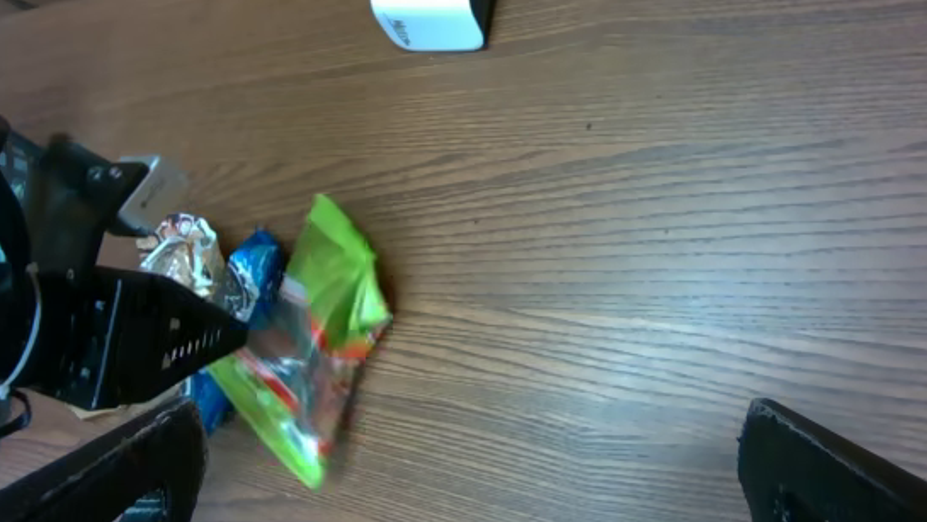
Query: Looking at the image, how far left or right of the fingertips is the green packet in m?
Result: left by 0.14
